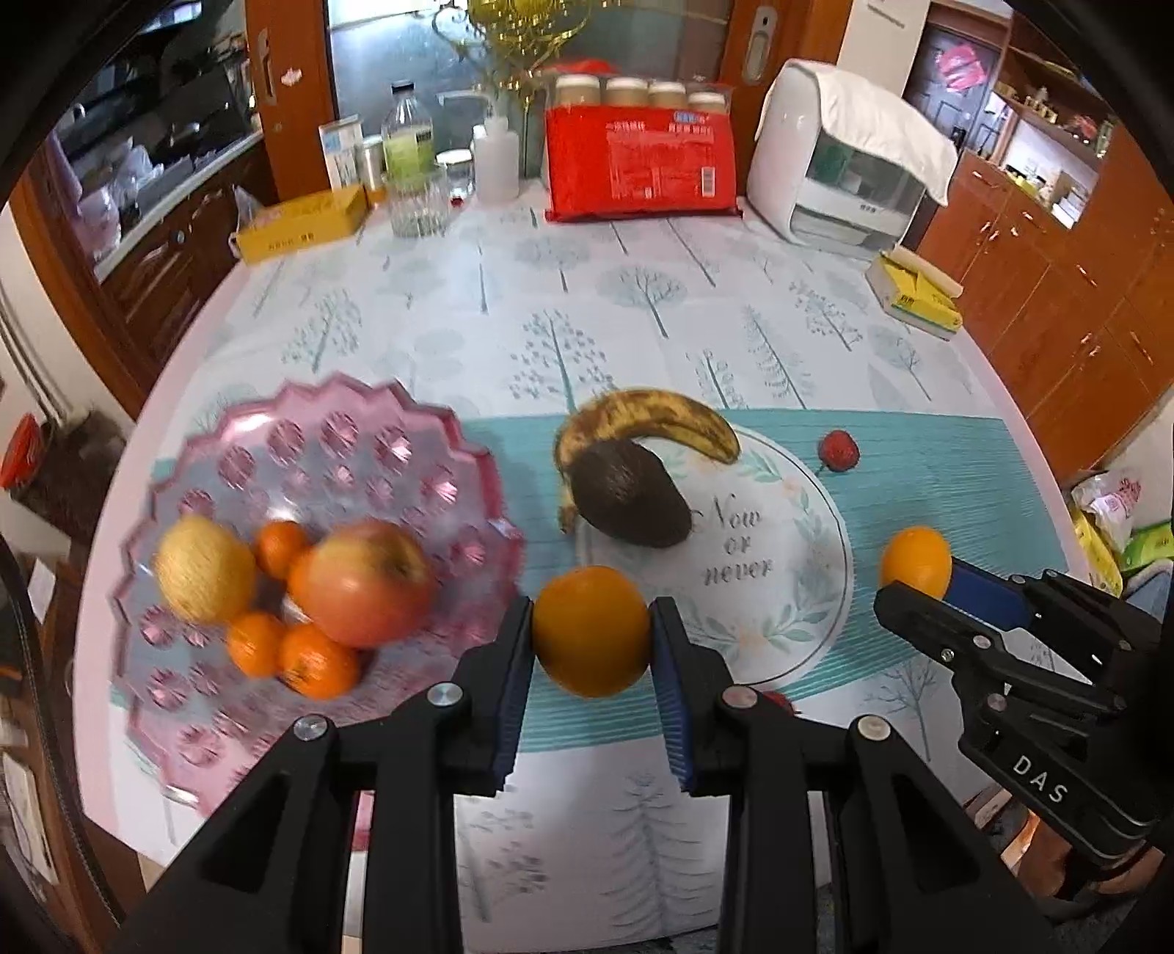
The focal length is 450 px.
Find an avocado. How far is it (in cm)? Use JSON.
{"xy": [621, 488], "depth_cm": 25.4}
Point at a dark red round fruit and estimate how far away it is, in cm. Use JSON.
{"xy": [837, 448], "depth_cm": 31.5}
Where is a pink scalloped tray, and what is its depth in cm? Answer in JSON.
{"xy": [336, 452], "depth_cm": 26.4}
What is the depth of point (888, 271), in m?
0.466
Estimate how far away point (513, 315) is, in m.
0.395
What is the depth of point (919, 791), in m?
0.046
